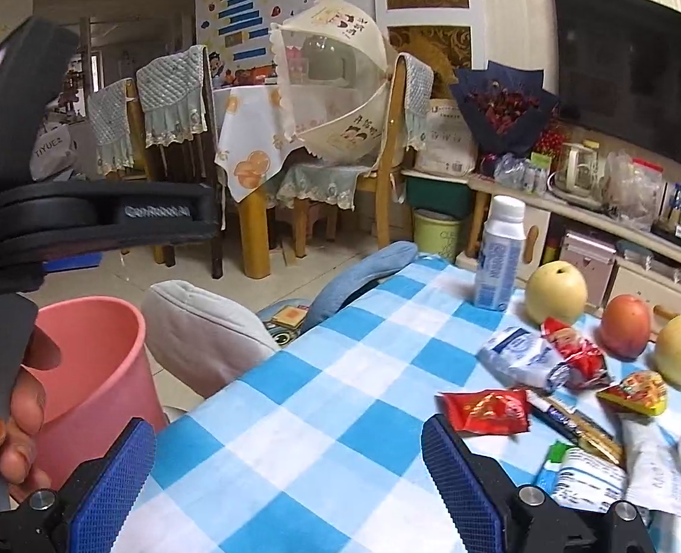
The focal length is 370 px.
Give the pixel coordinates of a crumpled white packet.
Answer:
(657, 476)

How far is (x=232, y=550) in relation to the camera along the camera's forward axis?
0.163m

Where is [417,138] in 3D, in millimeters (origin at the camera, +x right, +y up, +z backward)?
(329, 572, -1446)

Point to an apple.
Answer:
(625, 324)

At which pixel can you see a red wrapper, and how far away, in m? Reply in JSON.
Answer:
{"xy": [484, 411], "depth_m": 0.257}

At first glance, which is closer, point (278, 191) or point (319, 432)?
point (319, 432)

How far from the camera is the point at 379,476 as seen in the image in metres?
0.222

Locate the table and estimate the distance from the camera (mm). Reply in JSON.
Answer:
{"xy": [289, 465], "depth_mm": 227}

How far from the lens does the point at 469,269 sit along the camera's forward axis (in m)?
1.466

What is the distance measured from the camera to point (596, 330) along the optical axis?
405 mm

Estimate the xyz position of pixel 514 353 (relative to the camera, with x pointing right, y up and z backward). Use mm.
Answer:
(166, -67, -317)

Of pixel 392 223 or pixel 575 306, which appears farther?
pixel 392 223

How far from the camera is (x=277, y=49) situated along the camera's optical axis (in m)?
1.081

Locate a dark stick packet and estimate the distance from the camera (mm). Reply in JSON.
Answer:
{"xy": [573, 423], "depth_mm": 250}

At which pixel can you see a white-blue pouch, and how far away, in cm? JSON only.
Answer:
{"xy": [519, 357], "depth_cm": 31.1}

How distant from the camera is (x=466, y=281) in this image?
0.511 meters

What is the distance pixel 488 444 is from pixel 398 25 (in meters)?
1.885

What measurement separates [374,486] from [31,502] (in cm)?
20.9

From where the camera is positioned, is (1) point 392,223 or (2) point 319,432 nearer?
(2) point 319,432

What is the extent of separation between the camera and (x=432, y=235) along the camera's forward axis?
1.585 m

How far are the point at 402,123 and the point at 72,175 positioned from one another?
2.887 m

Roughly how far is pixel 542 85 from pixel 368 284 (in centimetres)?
138.5

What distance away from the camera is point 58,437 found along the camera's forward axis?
0.543 ft
